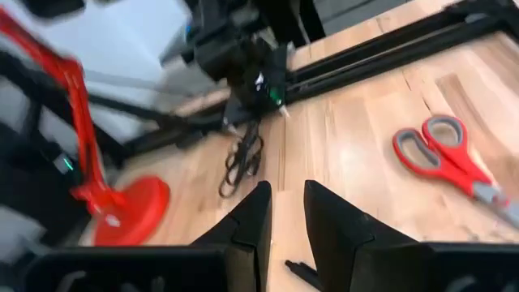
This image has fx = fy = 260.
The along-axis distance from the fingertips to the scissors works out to 13 centimeters.
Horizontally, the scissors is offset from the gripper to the right.
